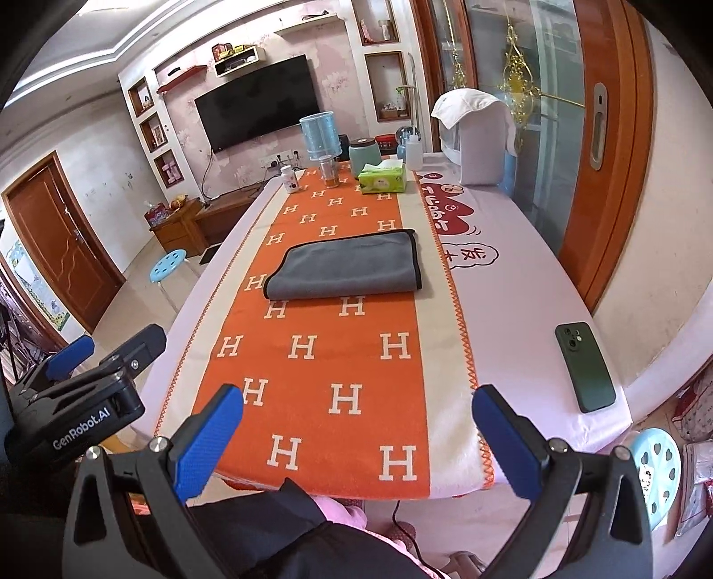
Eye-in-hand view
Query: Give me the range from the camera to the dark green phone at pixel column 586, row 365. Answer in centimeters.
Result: Close to 29.1 centimeters.
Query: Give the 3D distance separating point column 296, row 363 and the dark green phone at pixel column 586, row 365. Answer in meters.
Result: About 0.453 meters apart.
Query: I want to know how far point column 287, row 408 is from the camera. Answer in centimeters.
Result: Depth: 36.1 centimeters.
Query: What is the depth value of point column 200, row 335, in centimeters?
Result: It's about 49.8 centimeters away.
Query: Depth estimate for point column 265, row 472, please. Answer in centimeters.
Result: That's 29.6 centimeters.
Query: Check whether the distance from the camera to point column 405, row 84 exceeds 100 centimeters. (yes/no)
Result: yes
